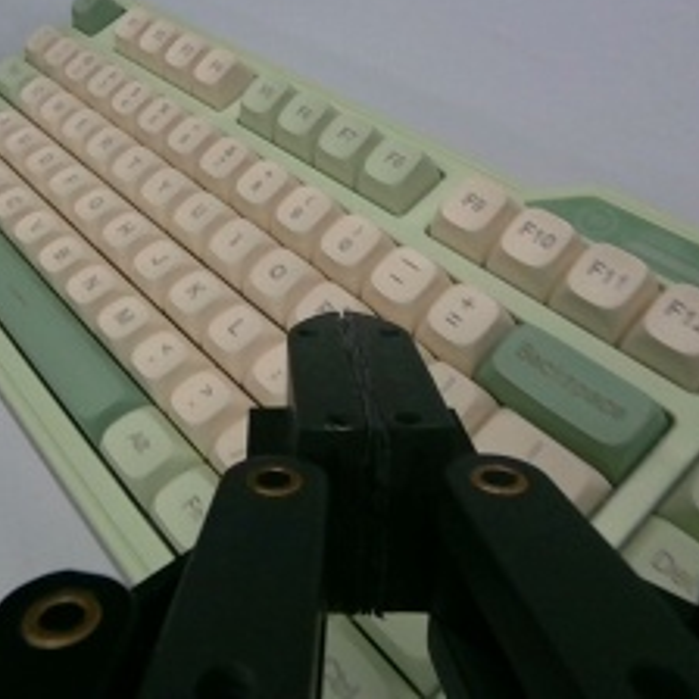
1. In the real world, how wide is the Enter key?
1.7 centimeters.
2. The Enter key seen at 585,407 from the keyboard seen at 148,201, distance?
14.1 centimeters.
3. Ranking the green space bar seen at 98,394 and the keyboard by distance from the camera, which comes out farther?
The keyboard.
